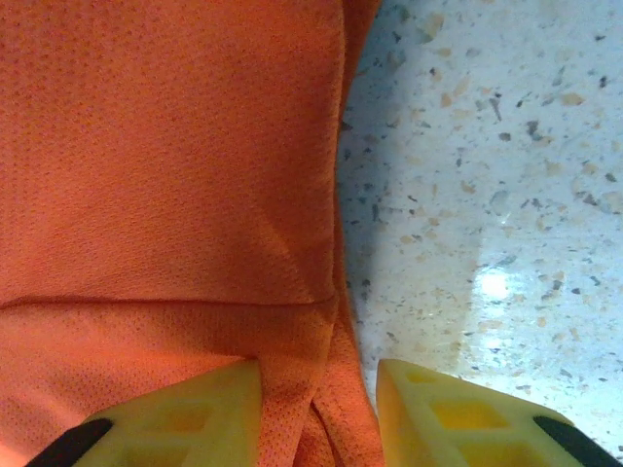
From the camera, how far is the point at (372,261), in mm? about 85 millimetres
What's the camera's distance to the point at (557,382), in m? about 0.091 metres
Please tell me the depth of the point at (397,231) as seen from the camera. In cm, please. about 8.1 centimetres
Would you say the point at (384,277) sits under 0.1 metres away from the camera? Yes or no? yes
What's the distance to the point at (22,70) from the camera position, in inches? about 2.8 inches
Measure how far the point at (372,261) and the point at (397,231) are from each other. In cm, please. about 0.9 centimetres
